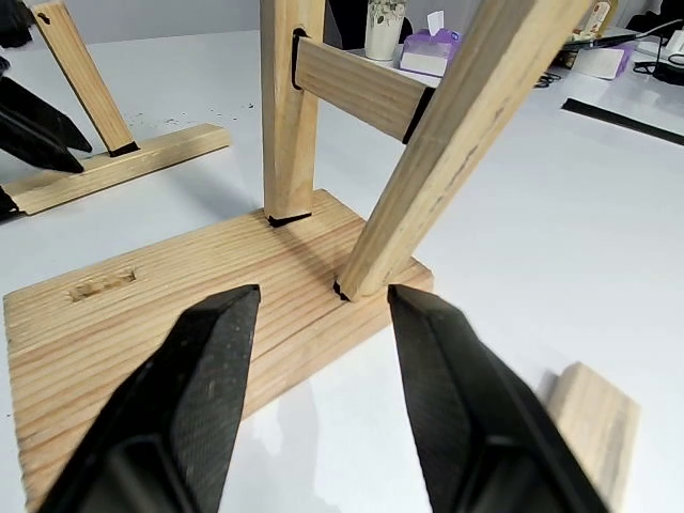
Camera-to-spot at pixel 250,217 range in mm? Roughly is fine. Roughly 241 mm.
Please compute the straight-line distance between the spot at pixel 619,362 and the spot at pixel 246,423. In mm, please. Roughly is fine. Roughly 227 mm.
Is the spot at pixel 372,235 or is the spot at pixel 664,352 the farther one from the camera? The spot at pixel 664,352.
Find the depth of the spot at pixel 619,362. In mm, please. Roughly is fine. Roughly 203 mm.
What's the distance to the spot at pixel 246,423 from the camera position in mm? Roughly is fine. Roughly 164 mm.
